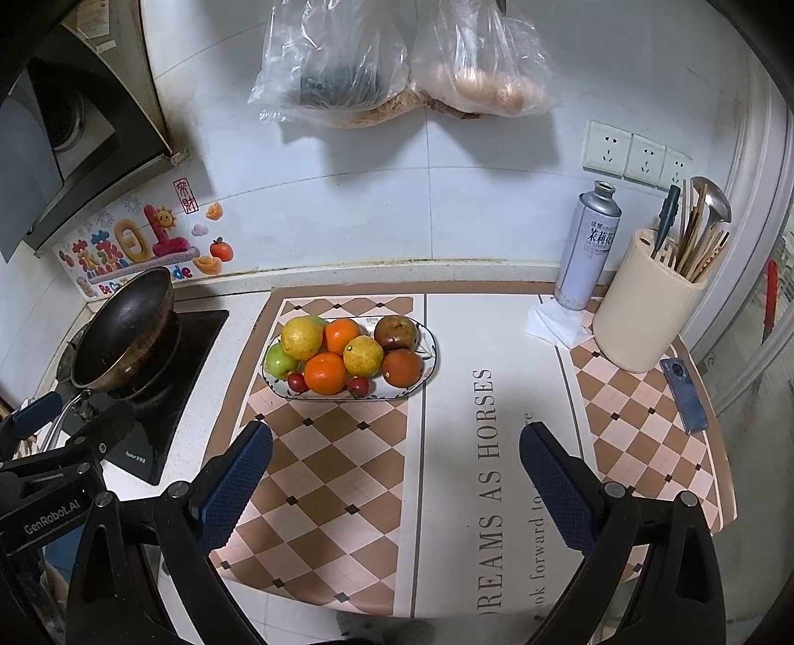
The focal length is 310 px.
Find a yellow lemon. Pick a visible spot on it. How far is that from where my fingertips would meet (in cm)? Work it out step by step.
Where the fingertips would meet: at (397, 421), depth ≈ 12.9 cm
Yellow lemon: at (301, 339), depth ≈ 41.1 cm
Ahead = object depth − fingertip depth = 41.1 − 12.9 = 28.2 cm
Right of the fingertips ≈ -13.0 cm
Down from the fingertips ≈ -3.4 cm
Straight-line distance = √(ahead² + right² + down²) = √(28.2² + (-13.0)² + (-3.4)²) = 31.2 cm
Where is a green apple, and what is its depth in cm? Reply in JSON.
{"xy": [281, 361], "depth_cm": 43.5}
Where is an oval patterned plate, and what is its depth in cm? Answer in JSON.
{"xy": [432, 365], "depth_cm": 43.7}
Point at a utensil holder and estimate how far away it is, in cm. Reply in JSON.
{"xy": [645, 308], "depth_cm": 33.6}
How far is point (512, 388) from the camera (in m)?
0.427
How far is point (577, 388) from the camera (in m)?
0.410
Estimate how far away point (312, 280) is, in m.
0.611
